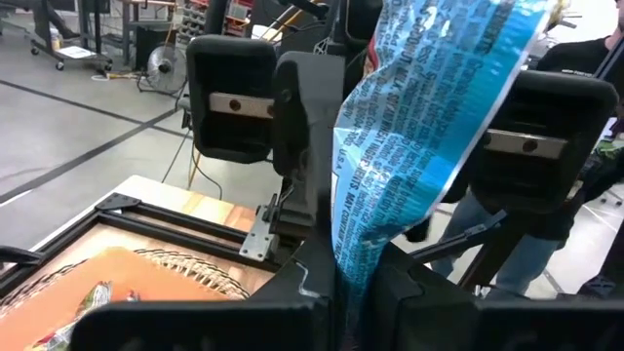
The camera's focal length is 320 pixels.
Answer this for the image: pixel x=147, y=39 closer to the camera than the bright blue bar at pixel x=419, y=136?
No.

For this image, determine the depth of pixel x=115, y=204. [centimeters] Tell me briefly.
Pixel x=115, y=204 sits 63.7 cm from the camera.

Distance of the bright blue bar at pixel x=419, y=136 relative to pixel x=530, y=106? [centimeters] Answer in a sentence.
Measured in 3D, the distance from pixel x=530, y=106 to the bright blue bar at pixel x=419, y=136 is 9.8 cm.

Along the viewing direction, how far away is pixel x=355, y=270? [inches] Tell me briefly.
Pixel x=355, y=270 is at a depth of 3.0 in.

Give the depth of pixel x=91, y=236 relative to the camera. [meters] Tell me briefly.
Along the camera's viewing axis, pixel x=91, y=236 is 0.572 m out.

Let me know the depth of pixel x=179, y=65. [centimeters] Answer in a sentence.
Seen from the camera, pixel x=179, y=65 lies at a depth of 345.8 cm.

